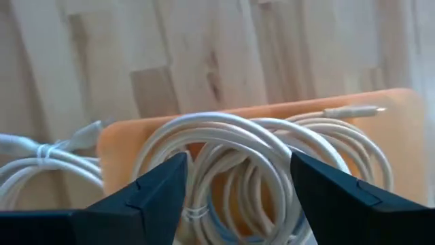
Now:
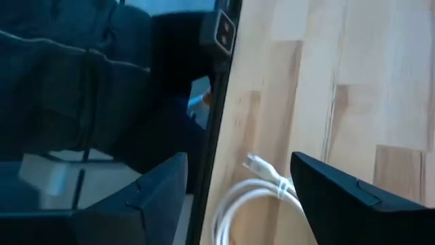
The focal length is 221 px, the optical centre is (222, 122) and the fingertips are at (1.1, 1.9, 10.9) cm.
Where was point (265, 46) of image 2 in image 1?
out of view
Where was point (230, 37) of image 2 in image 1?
out of view
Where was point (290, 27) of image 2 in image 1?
out of view
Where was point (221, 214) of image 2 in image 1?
out of view
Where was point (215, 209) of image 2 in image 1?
out of view
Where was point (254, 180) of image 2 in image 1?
[12, 162]
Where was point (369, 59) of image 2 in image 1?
out of view
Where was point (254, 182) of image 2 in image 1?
[12, 165]
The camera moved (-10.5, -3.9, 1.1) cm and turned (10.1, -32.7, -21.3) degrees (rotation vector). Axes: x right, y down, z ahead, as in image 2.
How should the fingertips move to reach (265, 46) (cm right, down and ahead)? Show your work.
Same point in image 1: out of view, so can't triangulate
Estimated depth ≈ 29.8 cm
Right of the camera = (x - centre x) × depth / focal length = (265 - 222) × 29.8 / 221 = 5.8 cm
Down from the camera = (y - centre y) × depth / focal length = (46 - 122) × 29.8 / 221 = -10.2 cm
Offset = (right, down, depth) - fingertips = (5.8, -10.2, 29.8) - (1.1, 1.9, 10.9) = (4.7, -12.1, 18.9) cm
Between the fingers? no
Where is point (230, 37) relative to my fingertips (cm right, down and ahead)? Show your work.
Same point in image 1: out of view, so can't triangulate
Estimated depth ≈ 30.2 cm
Right of the camera = (x - centre x) × depth / focal length = (230 - 222) × 30.2 / 221 = 1.1 cm
Down from the camera = (y - centre y) × depth / focal length = (37 - 122) × 30.2 / 221 = -11.6 cm
Offset = (right, down, depth) - fingertips = (1.1, -11.6, 30.2) - (1.1, 1.9, 10.9) = (0.0, -13.5, 19.3) cm
Between the fingers? no
